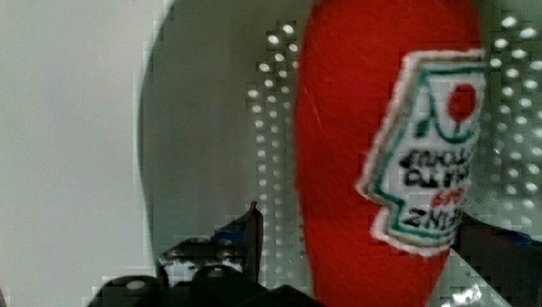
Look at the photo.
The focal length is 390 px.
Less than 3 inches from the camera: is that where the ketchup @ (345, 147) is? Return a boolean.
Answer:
false
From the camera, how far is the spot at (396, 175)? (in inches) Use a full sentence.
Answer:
The depth at the spot at (396, 175) is 5.1 inches.
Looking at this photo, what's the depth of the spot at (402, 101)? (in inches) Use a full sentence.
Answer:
Relative to the camera, the spot at (402, 101) sits at a depth of 4.7 inches.
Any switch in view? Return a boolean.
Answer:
false
